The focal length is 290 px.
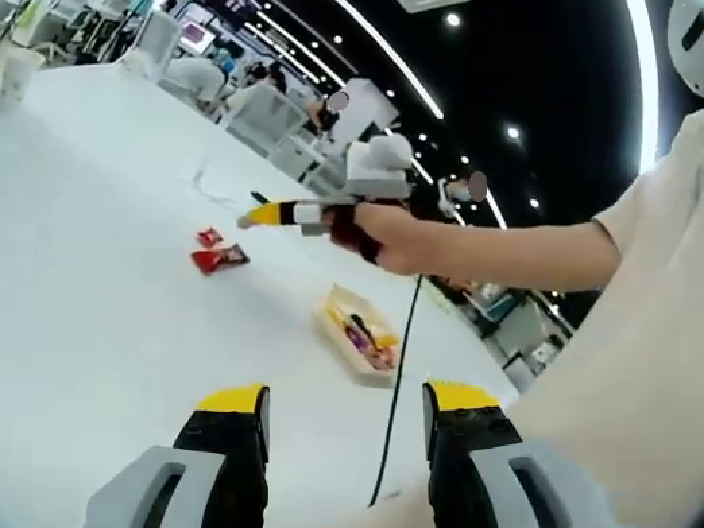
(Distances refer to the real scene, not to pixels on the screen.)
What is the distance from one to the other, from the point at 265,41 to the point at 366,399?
6473 millimetres

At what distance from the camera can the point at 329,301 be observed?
0.486 meters

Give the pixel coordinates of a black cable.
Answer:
(398, 379)

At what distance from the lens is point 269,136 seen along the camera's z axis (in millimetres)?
1848

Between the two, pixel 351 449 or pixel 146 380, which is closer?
pixel 146 380

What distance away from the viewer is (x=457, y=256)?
29.2 cm

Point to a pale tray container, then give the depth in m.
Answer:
[359,332], 0.501 m

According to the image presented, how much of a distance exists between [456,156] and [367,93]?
6.795 feet

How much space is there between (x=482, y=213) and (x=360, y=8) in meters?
4.052

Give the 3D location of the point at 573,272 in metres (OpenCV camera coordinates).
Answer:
(0.263, 0.014, 0.264)

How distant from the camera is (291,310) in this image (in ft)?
1.384

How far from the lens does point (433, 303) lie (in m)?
1.423

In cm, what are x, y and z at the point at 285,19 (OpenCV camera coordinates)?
(-131.9, -498.9, 413.8)

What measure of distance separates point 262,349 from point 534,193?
486.8 cm

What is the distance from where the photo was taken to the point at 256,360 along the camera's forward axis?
0.291 metres

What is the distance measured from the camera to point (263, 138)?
183.3 centimetres

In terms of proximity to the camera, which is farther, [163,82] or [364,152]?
[163,82]

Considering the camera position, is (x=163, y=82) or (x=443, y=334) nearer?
(x=443, y=334)

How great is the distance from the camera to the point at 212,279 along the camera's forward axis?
0.329 m
